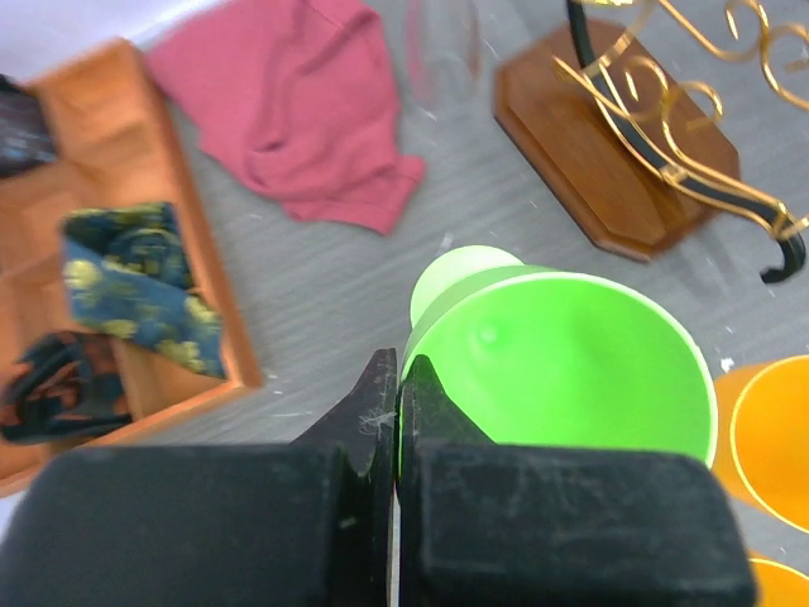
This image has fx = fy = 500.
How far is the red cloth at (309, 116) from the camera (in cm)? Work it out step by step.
Actual size ≈ 18.5 cm
Edges: (203, 148), (394, 91)
Apparent size = √((394 - 203)² + (148 - 91)²) = 199 px
Depth = focal length · actual size / apparent size = 500 · 18.5 / 199 = 46.5 cm
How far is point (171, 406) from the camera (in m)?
0.39
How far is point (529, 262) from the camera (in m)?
0.42
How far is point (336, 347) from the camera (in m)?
0.42
